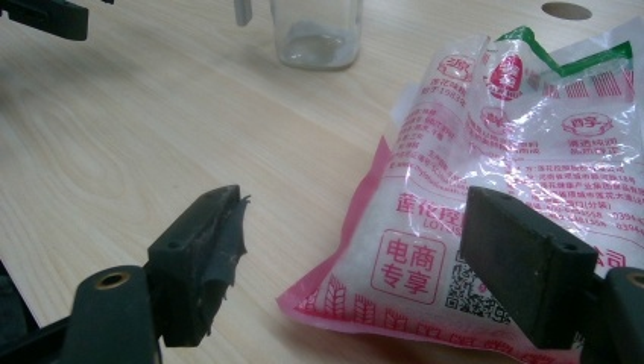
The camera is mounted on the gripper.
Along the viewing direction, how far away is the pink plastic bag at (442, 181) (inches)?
5.7 inches
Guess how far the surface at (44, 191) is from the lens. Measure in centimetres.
20.7 centimetres
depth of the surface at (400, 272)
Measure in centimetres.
12.8 centimetres
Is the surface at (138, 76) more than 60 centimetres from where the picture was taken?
No
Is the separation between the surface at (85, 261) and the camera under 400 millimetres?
Yes
